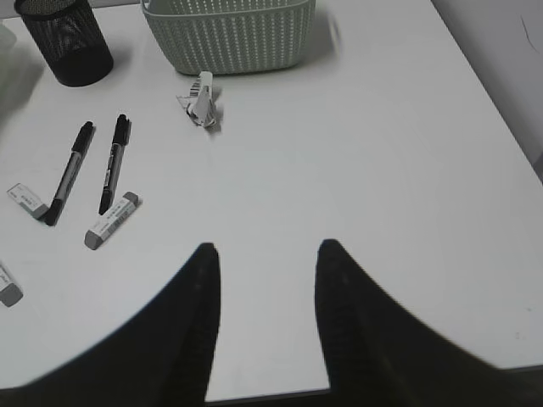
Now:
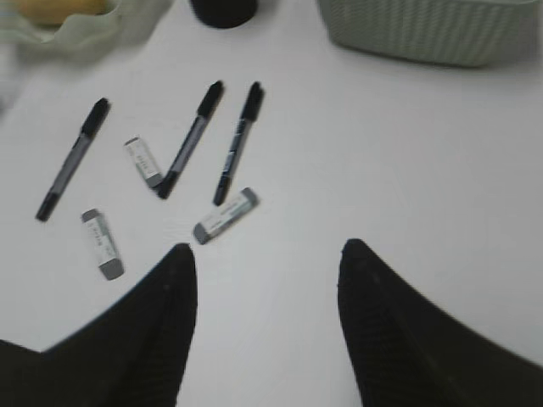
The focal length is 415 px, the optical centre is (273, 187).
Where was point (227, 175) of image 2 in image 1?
[108, 188]
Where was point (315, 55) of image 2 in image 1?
[168, 87]
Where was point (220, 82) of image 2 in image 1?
[90, 122]
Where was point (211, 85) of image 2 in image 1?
[82, 126]
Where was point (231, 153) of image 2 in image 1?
[108, 171]
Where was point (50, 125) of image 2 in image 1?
out of view
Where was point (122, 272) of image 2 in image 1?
[21, 296]
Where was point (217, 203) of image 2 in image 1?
[102, 213]
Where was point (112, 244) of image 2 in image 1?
[6, 273]
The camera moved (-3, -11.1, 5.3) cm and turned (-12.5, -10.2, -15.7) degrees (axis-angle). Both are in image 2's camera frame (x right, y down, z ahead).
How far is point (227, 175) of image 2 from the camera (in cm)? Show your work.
Match in image 1: (108, 188)
Lens distortion: small
Without the rotation = (108, 188) rotated by (12.5, 10.2, 15.7) degrees = (202, 65)
Parallax in y = 65 − 175 = -110 px
Pixels from centre = 65 − 187 = -122 px
Depth = (focal length × move down − pixels from centre × move ahead) / parallax = (415 × (-11.1) − (-122) × 5.3) / (-110) = (-4606.5 − (-646.6)) / (-110) = -3959.9 / (-110) = 36.0 cm
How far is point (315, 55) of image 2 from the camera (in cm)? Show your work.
Match in image 1: (168, 87)
Lens distortion: small
Without the rotation = (168, 87) rotated by (12.5, 10.2, 15.7) degrees = (283, -28)
Parallax in y = -28 − 55 = -83 px
Pixels from centre = -28 − 187 = -215 px
Depth = (focal length × move down − pixels from centre × move ahead) / parallax = (415 × (-11.1) − (-215) × 5.3) / (-83) = (-4606.5 − (-1139.5)) / (-83) = -3467 / (-83) = 41.8 cm
